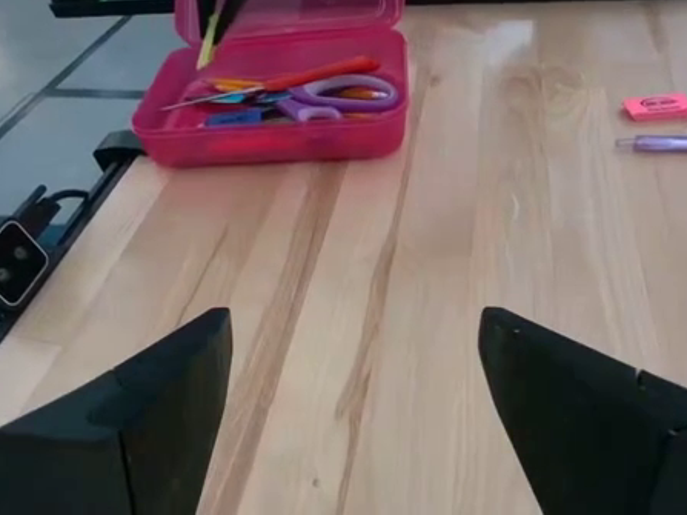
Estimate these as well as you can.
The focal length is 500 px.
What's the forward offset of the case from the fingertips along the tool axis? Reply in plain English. The case: 41.5 cm.
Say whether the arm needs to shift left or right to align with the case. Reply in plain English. My answer: left.
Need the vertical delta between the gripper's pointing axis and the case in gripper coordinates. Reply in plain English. Looks like 8.2 cm up.
